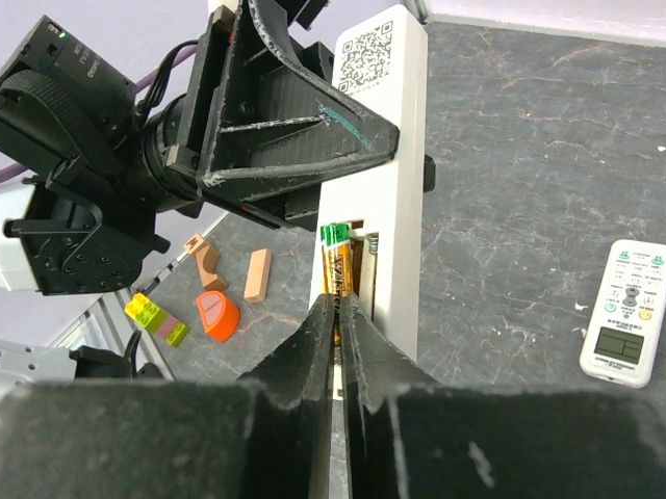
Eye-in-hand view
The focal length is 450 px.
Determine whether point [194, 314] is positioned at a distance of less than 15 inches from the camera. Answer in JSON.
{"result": false}
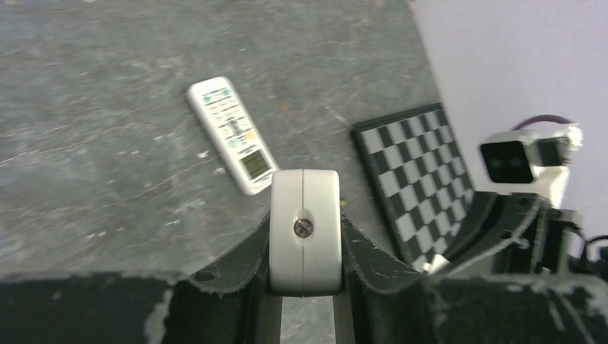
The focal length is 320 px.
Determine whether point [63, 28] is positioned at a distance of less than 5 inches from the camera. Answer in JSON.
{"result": false}
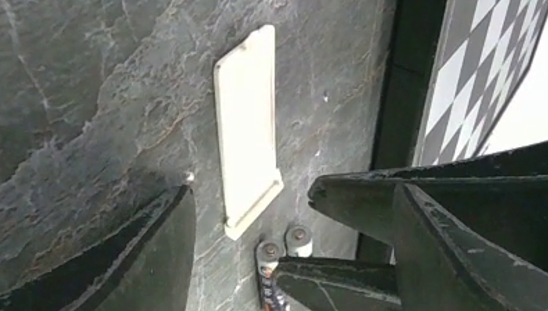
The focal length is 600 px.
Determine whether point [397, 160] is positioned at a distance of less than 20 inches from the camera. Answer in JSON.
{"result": true}
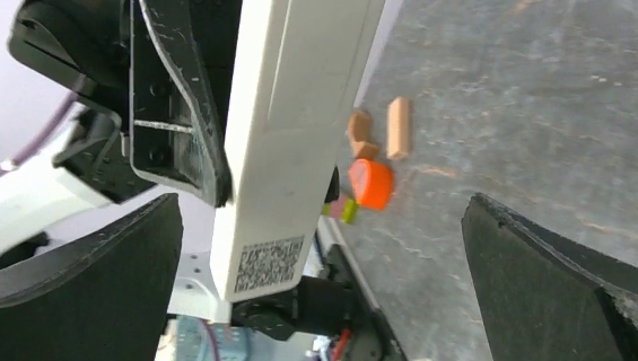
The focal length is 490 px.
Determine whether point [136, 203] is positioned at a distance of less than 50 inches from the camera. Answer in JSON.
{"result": true}
